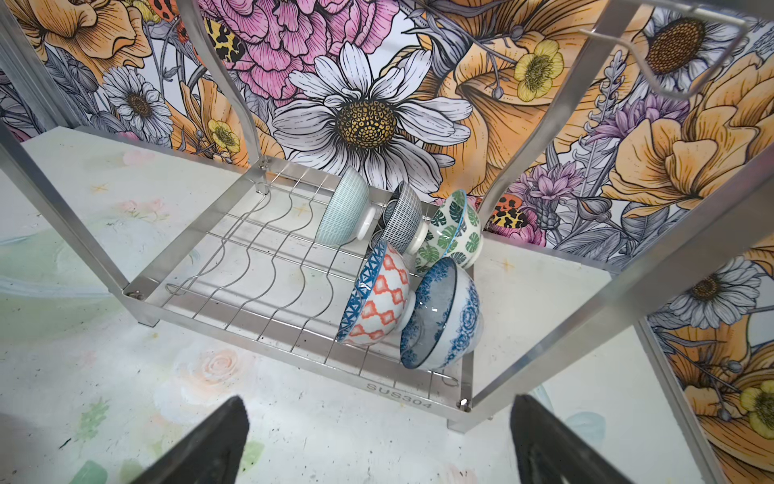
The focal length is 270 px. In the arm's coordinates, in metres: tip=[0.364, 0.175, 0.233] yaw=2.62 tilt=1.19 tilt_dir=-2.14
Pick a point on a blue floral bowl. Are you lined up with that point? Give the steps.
Blue floral bowl: pixel (442, 333)
Going straight down, the gripper lands at: (346, 476)
Error right in the image ≈ 0.071 m
Error up in the image ≈ 0.083 m
Image right, in the arm's axes = (cos(yaw), sin(yaw)) = (cos(2.62), sin(2.62)) = (-0.867, 0.498)
Image up, in the arm's axes = (-sin(yaw), cos(yaw)) = (-0.498, -0.867)
Move = error right × image right + error up × image up = 0.071 × (-0.867, 0.498) + 0.083 × (-0.498, -0.867) = (-0.103, -0.037) m
Target = tip + move = (0.364, 0.175) + (-0.103, -0.037) = (0.261, 0.138) m
Distance to move = √((-0.103)² + (-0.037)²) = 0.109 m
Lined up (within 0.02 m)? 0.109 ≥ 0.02, so no
